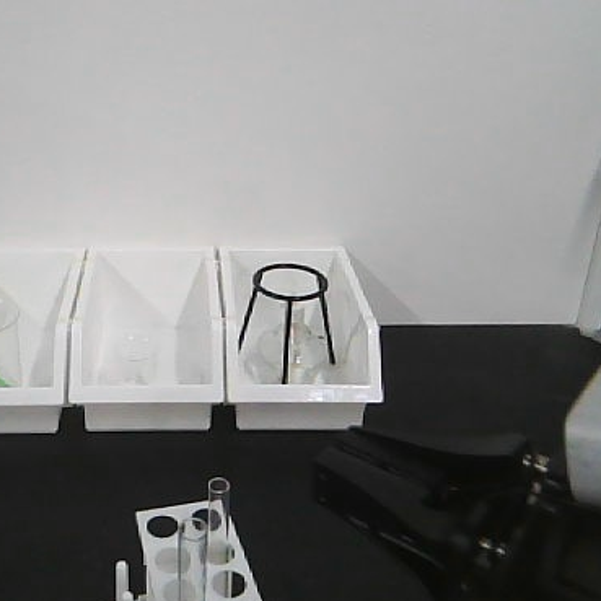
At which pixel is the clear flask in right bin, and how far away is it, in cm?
(264, 357), 94.1 cm
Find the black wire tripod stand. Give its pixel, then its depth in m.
(259, 289), 0.980 m
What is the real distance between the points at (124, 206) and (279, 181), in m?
0.186
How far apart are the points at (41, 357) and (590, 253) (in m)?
0.683
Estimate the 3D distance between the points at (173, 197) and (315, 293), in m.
0.209
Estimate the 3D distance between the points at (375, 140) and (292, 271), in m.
0.183
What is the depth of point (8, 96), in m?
0.898
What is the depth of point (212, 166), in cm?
93.9
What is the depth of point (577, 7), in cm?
87.0
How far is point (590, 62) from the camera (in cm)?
89.7
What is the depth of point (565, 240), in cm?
99.2
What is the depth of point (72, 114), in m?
0.911
